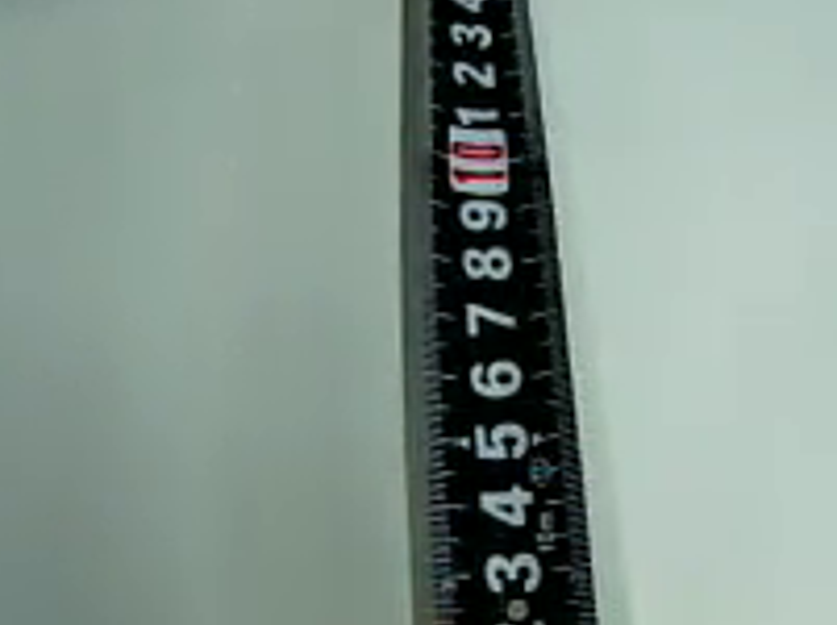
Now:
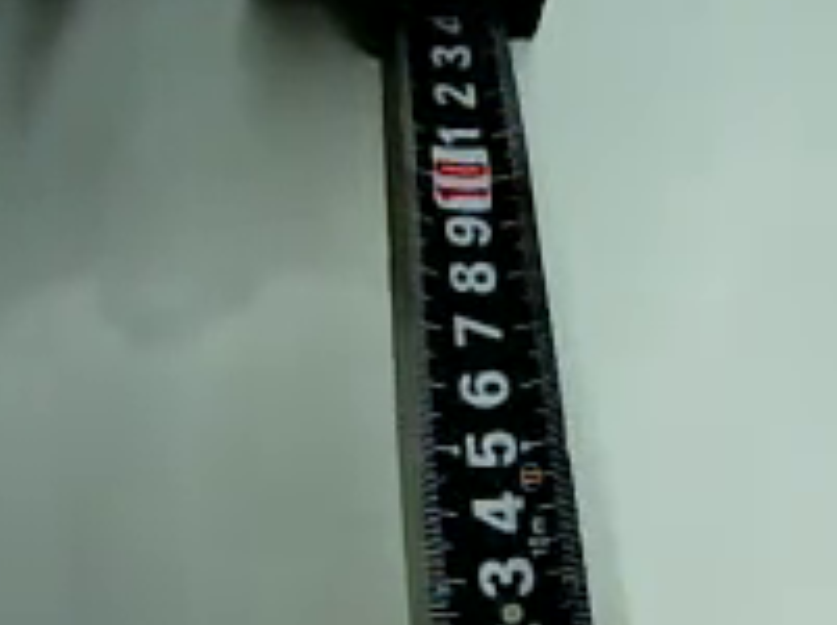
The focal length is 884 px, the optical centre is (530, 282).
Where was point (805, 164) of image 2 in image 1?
out of view
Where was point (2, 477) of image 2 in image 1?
[49, 121]
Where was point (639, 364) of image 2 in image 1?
[589, 16]
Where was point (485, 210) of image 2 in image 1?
out of view
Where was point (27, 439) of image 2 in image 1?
[75, 91]
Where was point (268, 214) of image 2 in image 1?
out of view
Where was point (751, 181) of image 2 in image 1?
out of view
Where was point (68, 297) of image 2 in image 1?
out of view
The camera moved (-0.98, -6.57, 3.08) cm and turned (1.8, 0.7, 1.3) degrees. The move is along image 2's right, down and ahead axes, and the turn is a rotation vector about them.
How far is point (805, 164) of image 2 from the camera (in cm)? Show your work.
Same point in image 1: out of view, so can't triangulate
Estimated depth ≈ 17.1 cm
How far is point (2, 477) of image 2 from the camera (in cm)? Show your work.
Same point in image 1: (49, 121)
Lens distortion: too large to triangulate
Estimated depth ≈ 14.5 cm
